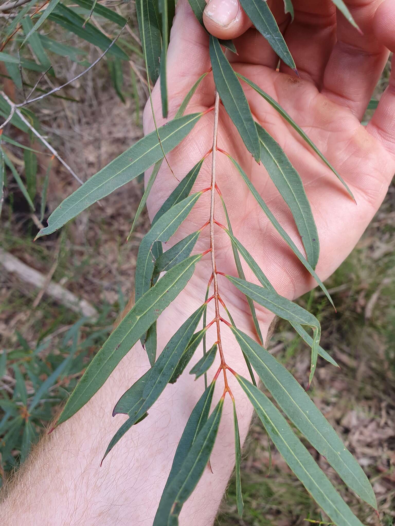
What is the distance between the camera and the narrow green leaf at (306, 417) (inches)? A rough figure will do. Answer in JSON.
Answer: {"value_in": 8}
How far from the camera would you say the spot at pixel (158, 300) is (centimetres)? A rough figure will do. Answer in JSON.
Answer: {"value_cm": 22}
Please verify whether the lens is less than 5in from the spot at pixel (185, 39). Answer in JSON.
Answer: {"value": false}
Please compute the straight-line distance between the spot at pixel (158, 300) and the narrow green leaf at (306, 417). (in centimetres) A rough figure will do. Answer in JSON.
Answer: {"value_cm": 8}
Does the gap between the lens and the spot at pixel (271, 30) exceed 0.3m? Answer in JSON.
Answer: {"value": false}
